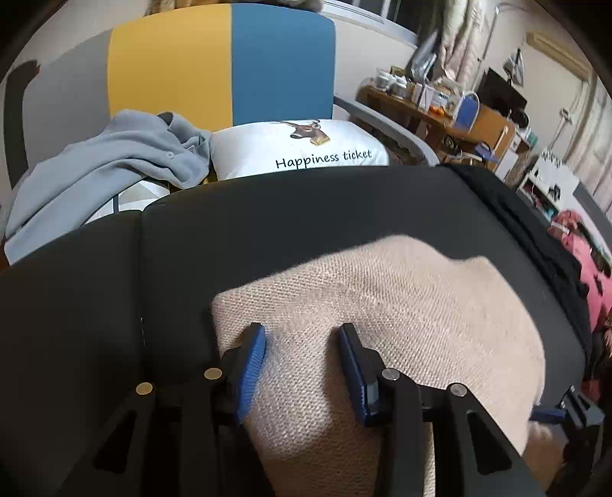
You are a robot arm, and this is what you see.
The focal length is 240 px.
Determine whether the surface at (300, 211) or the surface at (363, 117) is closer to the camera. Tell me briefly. Pretty sure it's the surface at (300, 211).
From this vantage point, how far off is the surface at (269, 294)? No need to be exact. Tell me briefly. Estimated at 126 millimetres.
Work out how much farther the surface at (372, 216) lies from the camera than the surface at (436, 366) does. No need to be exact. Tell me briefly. The surface at (372, 216) sits 164 millimetres further back.
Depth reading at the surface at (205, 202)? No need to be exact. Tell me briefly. It's about 239 millimetres away.
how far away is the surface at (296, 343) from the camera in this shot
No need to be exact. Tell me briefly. The surface at (296, 343) sits about 104 millimetres away.
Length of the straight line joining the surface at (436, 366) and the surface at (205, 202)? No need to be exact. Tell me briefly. My estimate is 254 millimetres.
